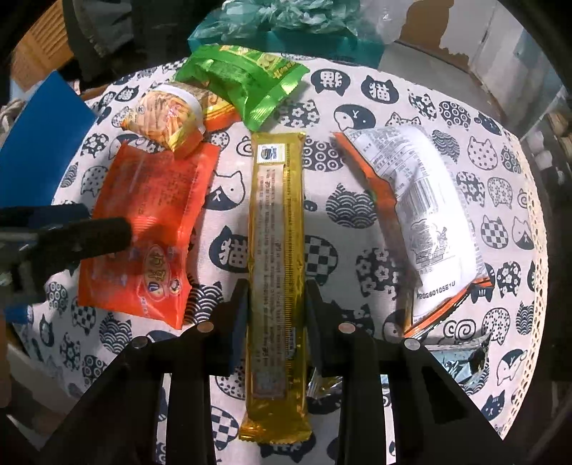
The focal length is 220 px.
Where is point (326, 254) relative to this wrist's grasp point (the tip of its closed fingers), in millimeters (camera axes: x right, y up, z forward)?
(34, 21, 21)

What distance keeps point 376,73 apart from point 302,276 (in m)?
0.22

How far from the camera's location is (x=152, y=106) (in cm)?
14.0

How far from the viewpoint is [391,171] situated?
0.12 m

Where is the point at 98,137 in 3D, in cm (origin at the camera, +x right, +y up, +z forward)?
(-21.4, 11.3, 18.2)

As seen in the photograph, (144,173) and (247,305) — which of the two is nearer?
(247,305)

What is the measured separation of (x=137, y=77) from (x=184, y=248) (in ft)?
0.91

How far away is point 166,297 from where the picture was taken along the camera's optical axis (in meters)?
0.13

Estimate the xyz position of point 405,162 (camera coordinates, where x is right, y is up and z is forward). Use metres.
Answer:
(0.077, 0.042, 0.112)

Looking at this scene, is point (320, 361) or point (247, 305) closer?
point (320, 361)

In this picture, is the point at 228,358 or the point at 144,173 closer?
the point at 228,358

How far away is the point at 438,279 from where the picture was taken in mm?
98

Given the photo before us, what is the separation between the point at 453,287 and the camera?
9.6 centimetres

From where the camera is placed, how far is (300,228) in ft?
0.40

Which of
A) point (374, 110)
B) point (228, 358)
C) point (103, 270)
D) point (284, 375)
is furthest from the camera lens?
point (374, 110)

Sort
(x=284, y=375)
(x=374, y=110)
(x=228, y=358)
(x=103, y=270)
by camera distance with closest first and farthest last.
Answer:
1. (x=228, y=358)
2. (x=284, y=375)
3. (x=103, y=270)
4. (x=374, y=110)

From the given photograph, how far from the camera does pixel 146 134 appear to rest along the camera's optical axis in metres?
0.16

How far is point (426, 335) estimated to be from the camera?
0.399 feet

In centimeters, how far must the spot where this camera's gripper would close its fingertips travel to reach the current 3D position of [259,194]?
6.0

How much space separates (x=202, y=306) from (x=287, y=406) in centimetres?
8.8

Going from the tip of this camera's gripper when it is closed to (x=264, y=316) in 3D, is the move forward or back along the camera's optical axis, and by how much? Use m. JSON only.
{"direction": "back", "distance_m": 0.021}

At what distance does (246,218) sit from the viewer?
16.2 cm

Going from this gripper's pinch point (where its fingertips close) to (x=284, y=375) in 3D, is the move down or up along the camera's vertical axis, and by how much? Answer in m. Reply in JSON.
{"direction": "down", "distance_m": 0.038}

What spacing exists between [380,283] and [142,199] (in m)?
0.18

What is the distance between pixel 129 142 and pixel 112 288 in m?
0.16

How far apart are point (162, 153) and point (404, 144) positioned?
6.80 inches

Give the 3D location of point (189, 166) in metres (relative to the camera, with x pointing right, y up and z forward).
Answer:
(-0.068, 0.050, 0.157)
